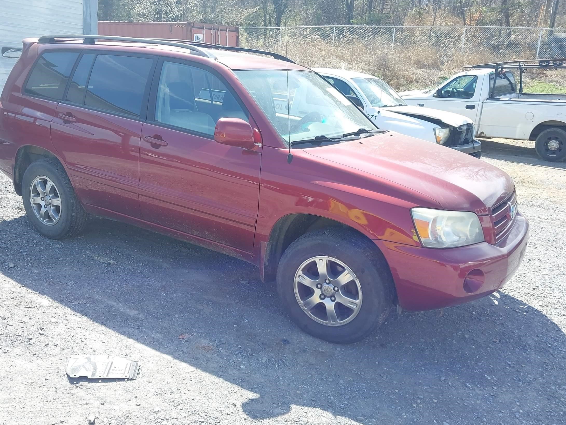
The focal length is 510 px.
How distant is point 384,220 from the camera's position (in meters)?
3.25

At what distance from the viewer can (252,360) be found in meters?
3.36

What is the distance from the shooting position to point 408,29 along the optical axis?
21495mm

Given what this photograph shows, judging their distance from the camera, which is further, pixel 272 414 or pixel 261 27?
pixel 261 27

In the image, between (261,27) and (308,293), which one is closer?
(308,293)

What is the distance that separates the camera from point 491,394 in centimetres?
319

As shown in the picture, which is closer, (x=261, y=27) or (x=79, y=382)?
(x=79, y=382)

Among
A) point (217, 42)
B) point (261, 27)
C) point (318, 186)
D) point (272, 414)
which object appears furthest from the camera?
point (261, 27)

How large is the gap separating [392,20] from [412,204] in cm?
3078

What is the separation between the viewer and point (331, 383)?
125 inches

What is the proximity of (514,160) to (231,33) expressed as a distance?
13745 mm

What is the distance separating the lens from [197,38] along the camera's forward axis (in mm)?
19286

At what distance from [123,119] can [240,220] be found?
1419 millimetres

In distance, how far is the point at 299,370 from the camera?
329 cm

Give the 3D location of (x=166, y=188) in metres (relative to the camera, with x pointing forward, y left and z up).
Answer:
(4.10, 0.93, 0.19)

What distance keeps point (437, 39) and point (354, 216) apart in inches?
793

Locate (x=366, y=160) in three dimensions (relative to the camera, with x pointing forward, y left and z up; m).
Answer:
(3.61, -0.58, 0.37)

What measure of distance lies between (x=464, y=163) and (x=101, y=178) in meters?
3.04

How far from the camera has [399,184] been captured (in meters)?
3.31

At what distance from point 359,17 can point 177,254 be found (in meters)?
31.9

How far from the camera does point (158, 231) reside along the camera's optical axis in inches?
174

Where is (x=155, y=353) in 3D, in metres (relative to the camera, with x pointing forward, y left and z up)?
(3.36, 0.84, -0.92)

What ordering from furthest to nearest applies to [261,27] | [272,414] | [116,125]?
[261,27]
[116,125]
[272,414]
